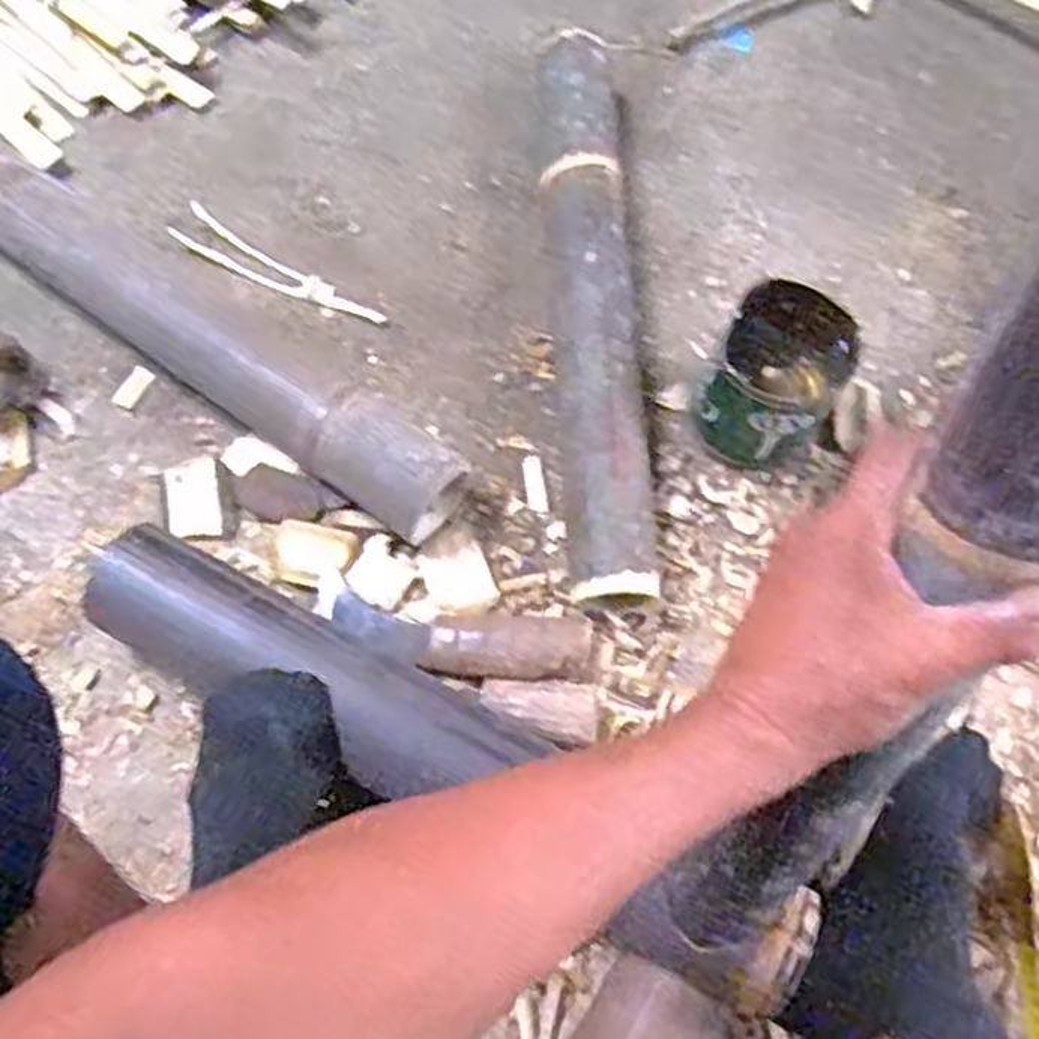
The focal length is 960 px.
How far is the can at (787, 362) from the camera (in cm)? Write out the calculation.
Edge pixels: (820, 291), (733, 465)
Real span: about 14.5 cm
Span in pixels = sqrt((820 - 733)^2 + (465 - 291)^2) = 195 px
Distance from the camera = focal length * real span / span in pixels = 960 * 14.5 / 195 = 71.4 cm
